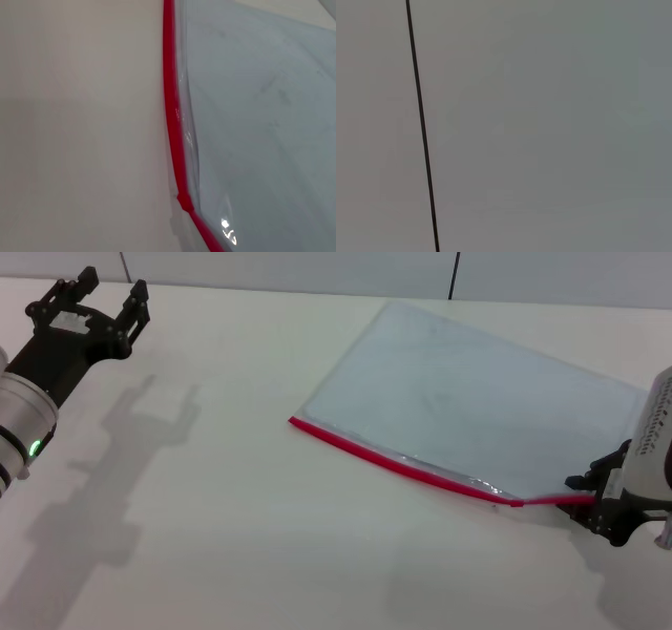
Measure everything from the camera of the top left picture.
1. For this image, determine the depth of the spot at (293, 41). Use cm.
36.0
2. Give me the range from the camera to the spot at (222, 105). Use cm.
29.0
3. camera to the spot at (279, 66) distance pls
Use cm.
33.7
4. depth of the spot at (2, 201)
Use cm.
18.6
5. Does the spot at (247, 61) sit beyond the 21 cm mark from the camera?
yes
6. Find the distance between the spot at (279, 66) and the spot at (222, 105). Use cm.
9.3
